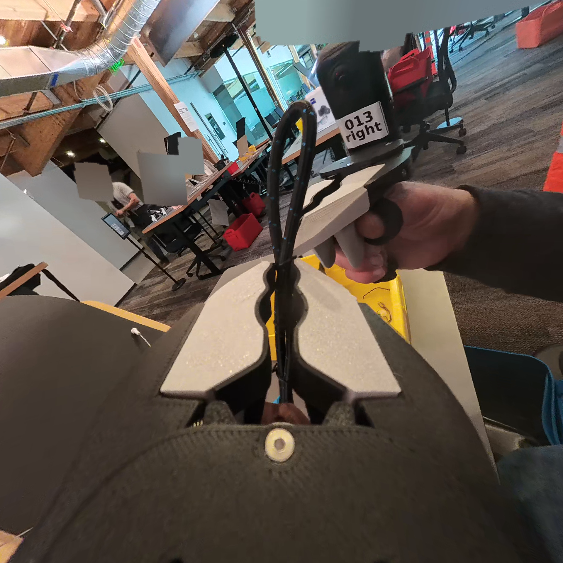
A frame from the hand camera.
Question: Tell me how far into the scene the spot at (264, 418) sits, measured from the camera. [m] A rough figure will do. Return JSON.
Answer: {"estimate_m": 0.15}

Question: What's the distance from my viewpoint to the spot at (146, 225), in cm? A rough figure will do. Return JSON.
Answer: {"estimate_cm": 298}

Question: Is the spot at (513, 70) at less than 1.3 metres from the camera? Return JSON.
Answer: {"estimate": false}

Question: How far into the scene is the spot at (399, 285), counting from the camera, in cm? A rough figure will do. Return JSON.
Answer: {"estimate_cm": 42}

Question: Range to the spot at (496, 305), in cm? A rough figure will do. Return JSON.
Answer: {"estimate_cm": 102}

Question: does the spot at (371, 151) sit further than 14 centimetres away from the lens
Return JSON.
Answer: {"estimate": true}

